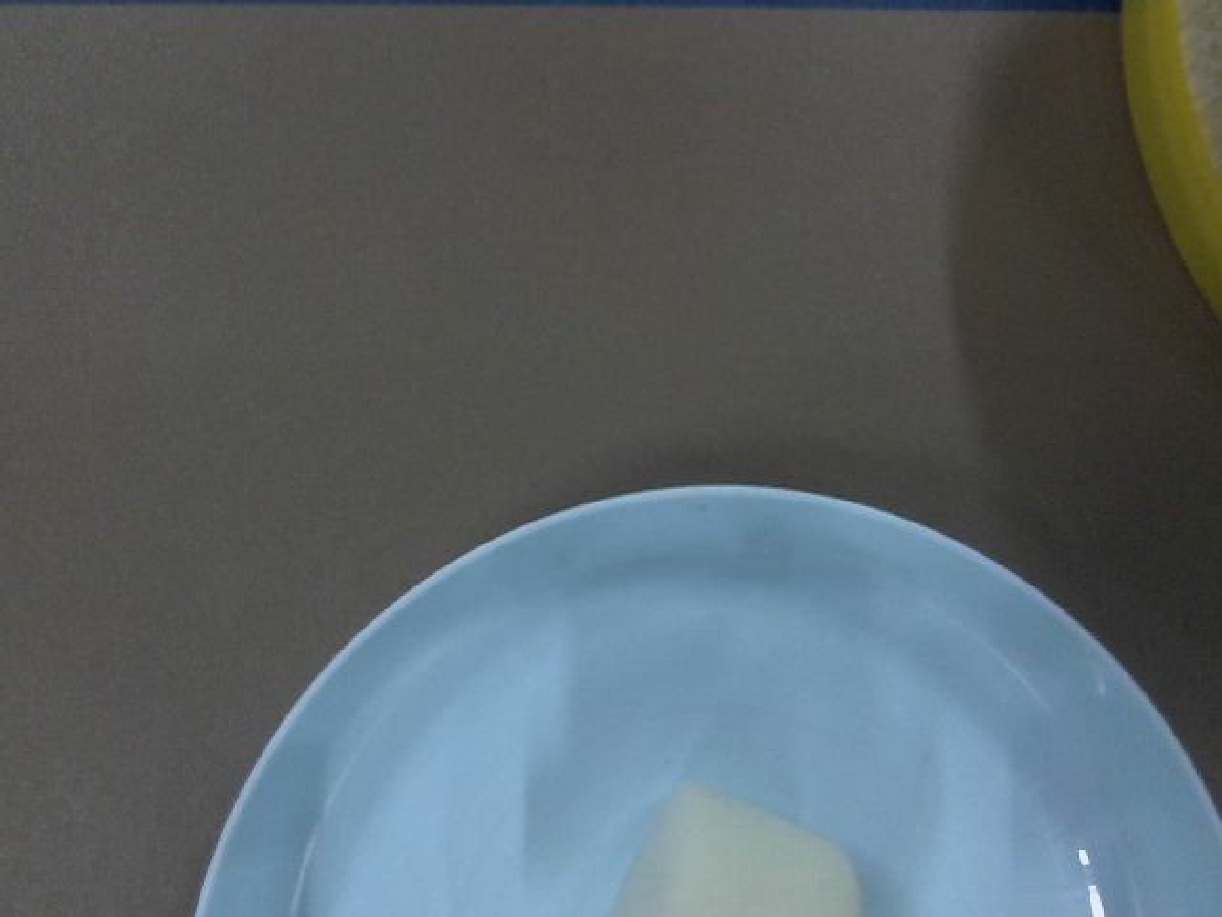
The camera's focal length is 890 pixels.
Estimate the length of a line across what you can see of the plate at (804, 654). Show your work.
Real size ≈ 14.6 cm
Edges: (298, 702), (1148, 702)
Apparent size = 1148 - 298 = 850 px
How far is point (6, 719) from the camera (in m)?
0.174
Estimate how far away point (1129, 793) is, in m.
0.158
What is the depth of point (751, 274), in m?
0.184
